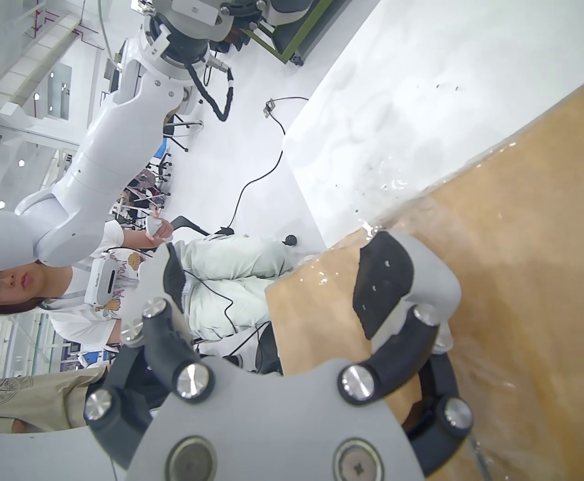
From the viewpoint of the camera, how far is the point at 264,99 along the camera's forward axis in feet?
5.911

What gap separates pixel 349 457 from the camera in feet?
0.139

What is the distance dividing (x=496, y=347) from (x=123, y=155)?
41.5 cm

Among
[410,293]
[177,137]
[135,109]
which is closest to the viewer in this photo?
[410,293]

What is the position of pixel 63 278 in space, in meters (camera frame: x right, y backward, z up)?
(-0.709, -0.664, -0.143)

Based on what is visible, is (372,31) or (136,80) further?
(372,31)

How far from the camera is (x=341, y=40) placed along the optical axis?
1.239 metres

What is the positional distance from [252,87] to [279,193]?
1.226 metres

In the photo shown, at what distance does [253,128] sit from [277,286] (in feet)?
6.454

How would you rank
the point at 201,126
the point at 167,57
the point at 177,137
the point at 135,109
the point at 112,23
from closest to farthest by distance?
the point at 167,57 → the point at 135,109 → the point at 201,126 → the point at 177,137 → the point at 112,23

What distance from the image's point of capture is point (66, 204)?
0.310 meters

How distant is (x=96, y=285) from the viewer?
68.7 centimetres

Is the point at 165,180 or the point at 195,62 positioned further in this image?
the point at 165,180

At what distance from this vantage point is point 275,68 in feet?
5.685

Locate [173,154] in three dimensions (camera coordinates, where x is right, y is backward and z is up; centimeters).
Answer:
(-188.6, -365.6, 137.7)

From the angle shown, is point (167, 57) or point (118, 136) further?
point (118, 136)

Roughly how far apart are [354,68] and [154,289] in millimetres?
421

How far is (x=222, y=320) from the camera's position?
29.77 inches

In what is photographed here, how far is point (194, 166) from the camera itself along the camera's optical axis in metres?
2.846

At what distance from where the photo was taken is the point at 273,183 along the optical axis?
1556mm

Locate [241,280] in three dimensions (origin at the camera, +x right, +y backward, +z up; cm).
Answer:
(-15.9, -81.1, -17.1)

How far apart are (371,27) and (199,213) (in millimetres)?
2456

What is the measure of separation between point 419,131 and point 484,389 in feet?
0.915
